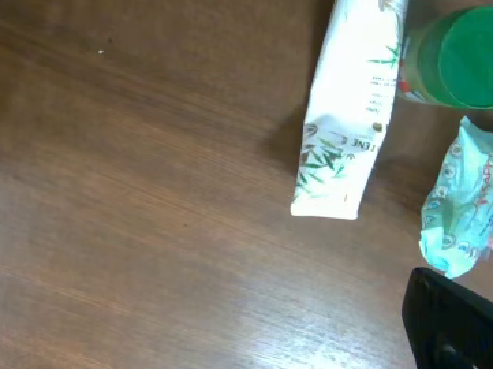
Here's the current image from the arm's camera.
Query: Which is closer to the fingertips of the gripper in this image, the lid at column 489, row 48 or the blue-green packet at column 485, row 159?
A: the lid B: the blue-green packet
Result: A
Query: Is the blue-green packet positioned on the right or on the left of the tube, as seen in the image?
A: right B: left
Result: A
Query: After a forward step of 0.4 meters, would the gripper's fingertips sit short of the tube?
A: No B: Yes
Result: A
